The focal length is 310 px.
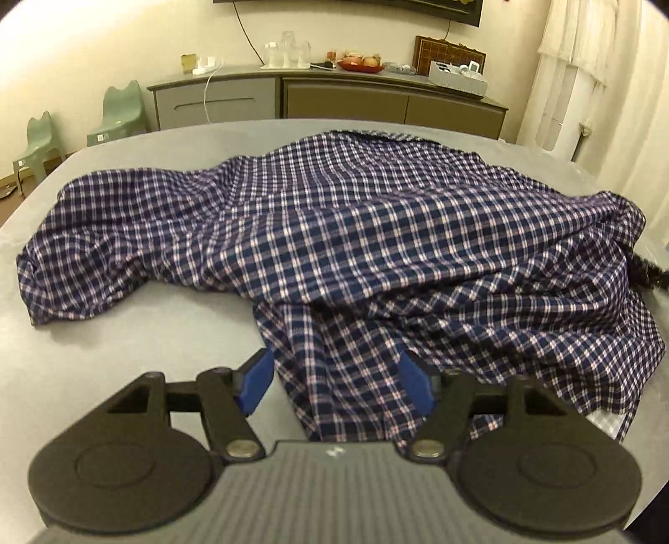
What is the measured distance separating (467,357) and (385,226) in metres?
0.103

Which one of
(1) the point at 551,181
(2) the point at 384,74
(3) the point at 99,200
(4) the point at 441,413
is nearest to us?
(4) the point at 441,413

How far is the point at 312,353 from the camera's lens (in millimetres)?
173

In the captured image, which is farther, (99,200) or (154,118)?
(154,118)

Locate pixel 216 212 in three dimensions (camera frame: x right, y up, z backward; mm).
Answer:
(-115, 71, -281)

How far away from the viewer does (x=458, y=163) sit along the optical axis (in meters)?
0.388

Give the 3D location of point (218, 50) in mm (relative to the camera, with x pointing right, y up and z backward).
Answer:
(-627, 1253, -1232)

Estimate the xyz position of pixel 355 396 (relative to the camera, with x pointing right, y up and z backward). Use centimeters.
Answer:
(1.1, -6.4, -17.3)

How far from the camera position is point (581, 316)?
192 mm

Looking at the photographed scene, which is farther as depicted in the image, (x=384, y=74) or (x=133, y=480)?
(x=384, y=74)

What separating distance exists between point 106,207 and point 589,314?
0.424 metres

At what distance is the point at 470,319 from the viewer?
7.90 inches

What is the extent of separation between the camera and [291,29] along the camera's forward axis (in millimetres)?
1212

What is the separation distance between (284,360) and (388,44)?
70.13 inches

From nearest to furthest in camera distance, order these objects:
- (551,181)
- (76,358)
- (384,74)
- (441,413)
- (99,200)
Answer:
(441,413) < (76,358) < (99,200) < (551,181) < (384,74)

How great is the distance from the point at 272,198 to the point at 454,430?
27.5 cm

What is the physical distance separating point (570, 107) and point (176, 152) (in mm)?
1869

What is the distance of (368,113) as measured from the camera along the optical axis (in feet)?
4.229

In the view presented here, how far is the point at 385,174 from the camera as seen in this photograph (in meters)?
0.347

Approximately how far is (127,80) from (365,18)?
4.514 feet

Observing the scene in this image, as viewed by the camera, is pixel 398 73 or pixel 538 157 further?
pixel 398 73

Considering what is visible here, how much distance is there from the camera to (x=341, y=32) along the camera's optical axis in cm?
124.8

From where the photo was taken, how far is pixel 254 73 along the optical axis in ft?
3.691
